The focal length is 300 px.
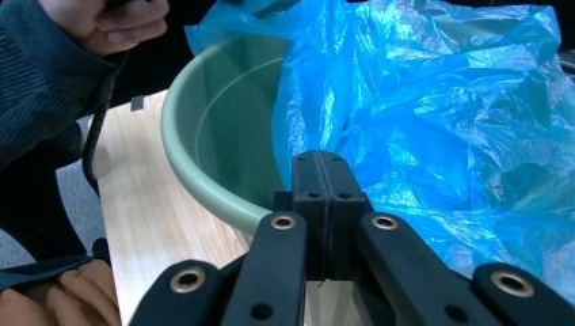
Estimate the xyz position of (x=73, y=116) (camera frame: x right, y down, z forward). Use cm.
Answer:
(-21.9, -4.8, 30.0)

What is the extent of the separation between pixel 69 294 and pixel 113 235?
7.7 centimetres

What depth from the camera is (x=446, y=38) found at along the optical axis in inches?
7.16

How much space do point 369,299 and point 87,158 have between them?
1.405 ft

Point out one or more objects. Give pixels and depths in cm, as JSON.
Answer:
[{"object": "green bucket", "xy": [224, 116], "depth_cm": 21.4}, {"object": "blue bag", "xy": [448, 102], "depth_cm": 15.6}]

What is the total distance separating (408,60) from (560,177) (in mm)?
96

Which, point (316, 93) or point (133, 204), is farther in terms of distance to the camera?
point (133, 204)

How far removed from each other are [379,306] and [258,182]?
0.602 ft

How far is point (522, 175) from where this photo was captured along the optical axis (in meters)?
0.124

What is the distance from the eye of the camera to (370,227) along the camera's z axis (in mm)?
70

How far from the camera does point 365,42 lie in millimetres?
187

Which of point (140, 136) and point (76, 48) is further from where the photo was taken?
point (140, 136)

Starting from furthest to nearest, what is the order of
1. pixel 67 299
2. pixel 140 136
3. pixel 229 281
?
pixel 140 136
pixel 67 299
pixel 229 281

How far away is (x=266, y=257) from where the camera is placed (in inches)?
2.38

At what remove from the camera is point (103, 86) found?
0.295 metres

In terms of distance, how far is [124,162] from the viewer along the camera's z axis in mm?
427

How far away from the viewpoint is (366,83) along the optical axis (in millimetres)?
175

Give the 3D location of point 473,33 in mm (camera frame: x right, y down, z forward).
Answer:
(114, -79, 179)
